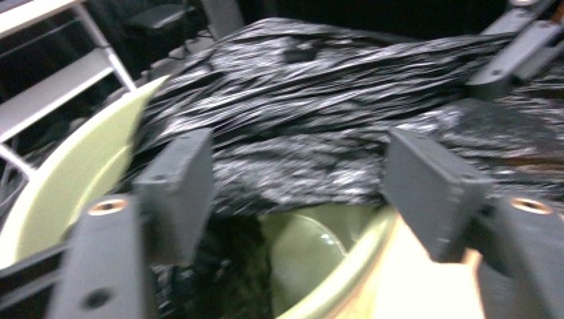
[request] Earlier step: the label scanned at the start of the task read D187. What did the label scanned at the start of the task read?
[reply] The label read D187.
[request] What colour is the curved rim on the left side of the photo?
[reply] Pale yellow-green
[request] From this vantage point, how far off is point (367, 71)?
[reply] 17.6 centimeters
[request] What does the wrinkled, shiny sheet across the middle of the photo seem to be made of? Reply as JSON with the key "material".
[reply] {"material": "plastic"}
[request] distance from camera to point (8, 184)?
[reply] 155.1 centimeters
[request] How far are point (8, 184) and the spot at pixel (85, 165) from each other?
[reply] 190.8 centimeters
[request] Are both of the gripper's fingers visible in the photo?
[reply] Yes, both are visible.
[request] What's the camera's distance to the spot at pixel (85, 165)?
[reply] 20.2 centimeters
